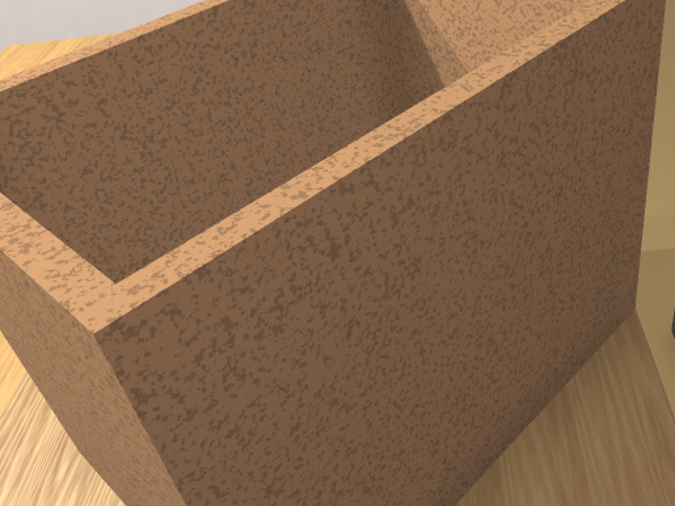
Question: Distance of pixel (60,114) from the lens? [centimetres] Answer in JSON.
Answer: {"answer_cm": 35.8}

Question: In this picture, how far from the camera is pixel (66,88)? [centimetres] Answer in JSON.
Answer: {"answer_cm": 35.4}

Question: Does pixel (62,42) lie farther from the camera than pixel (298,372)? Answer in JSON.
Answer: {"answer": true}

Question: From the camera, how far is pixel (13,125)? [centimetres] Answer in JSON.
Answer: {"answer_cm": 34.6}

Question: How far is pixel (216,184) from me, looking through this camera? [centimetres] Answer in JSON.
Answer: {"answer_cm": 43.1}

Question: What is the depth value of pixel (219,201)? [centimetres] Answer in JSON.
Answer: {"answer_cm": 43.7}

